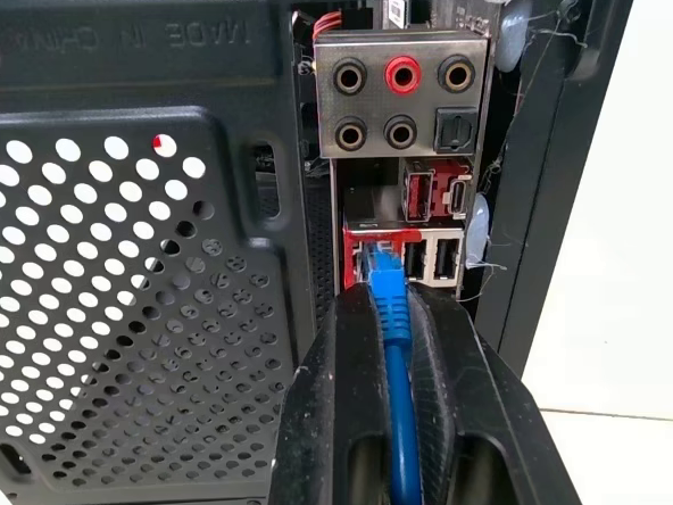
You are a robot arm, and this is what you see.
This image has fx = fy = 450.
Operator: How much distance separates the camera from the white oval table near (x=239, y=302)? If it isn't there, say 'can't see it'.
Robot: can't see it
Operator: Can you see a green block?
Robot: Nope
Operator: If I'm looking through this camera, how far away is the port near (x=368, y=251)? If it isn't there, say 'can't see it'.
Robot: Approx. 12.0 cm
